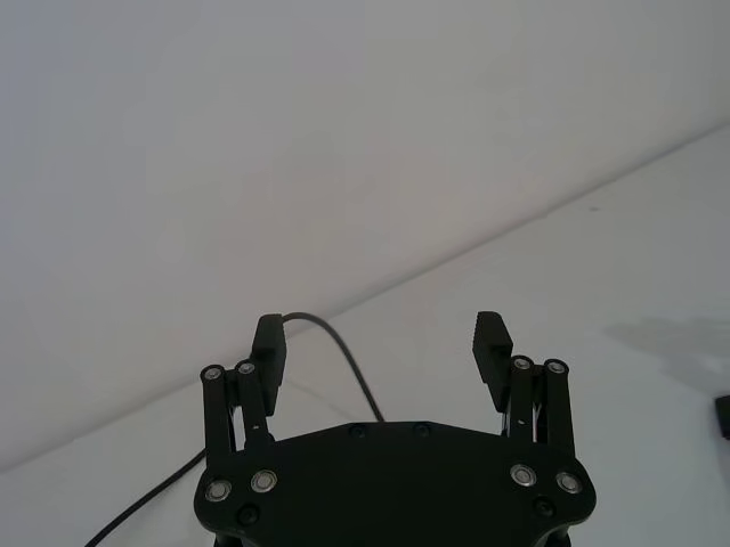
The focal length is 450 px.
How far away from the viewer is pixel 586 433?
0.264m

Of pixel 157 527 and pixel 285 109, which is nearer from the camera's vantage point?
pixel 157 527

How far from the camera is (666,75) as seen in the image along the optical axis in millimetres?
553

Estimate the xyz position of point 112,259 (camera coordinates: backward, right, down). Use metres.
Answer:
(-0.338, -0.191, -0.012)

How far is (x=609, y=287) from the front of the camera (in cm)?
37.9

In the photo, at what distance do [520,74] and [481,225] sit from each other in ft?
0.522

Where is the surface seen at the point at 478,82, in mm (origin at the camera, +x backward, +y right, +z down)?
(-427, 110, -185)

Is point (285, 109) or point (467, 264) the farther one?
point (467, 264)

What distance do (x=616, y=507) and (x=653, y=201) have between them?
0.393m

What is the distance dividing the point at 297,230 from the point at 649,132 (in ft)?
1.605

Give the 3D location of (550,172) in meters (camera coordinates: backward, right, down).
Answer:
(-0.518, 0.216, -0.119)

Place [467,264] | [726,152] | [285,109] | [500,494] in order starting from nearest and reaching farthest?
[500,494] < [285,109] < [467,264] < [726,152]

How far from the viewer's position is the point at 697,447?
0.809 ft

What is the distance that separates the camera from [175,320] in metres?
0.381

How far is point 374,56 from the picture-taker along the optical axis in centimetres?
36.8

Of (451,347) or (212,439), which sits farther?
(451,347)

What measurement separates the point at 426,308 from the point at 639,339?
0.167 meters

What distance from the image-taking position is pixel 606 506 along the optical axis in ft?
0.743

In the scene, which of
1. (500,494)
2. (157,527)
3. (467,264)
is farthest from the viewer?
(467,264)

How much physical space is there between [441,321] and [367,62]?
0.225 meters

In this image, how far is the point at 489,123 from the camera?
0.457 metres

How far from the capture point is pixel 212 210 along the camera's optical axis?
36.6 centimetres

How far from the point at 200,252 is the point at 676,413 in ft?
1.167
